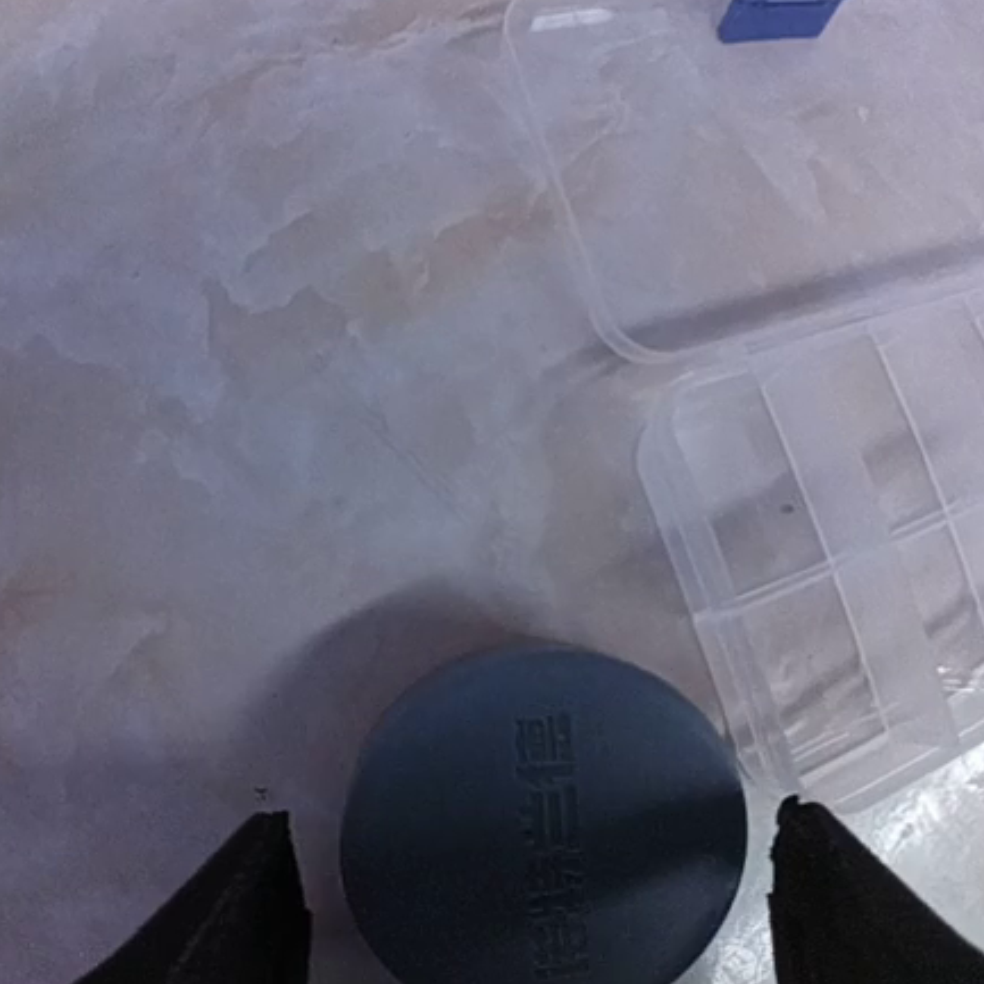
wrist cam up-down from the gripper axis to the dark round cap at (548,814) (mm): 9 up
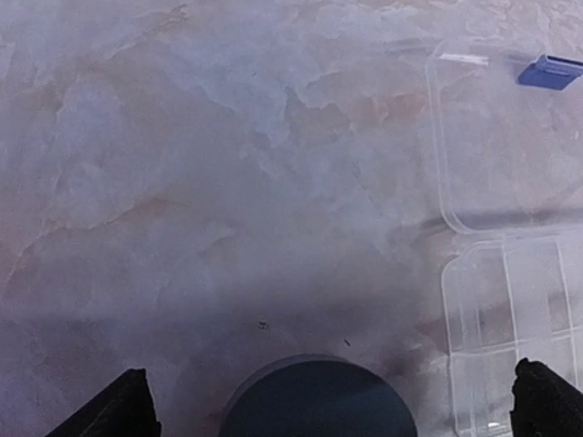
wrist cam up-down from the gripper axis to the dark round cap at (306,416) (mm): 3 down
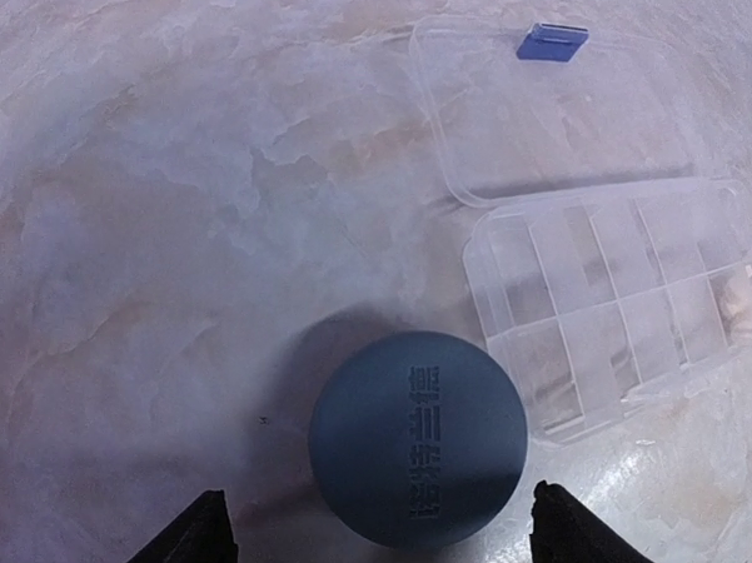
wrist cam up-down from the gripper axis to the dark round cap at (418,434) (mm): 17 up
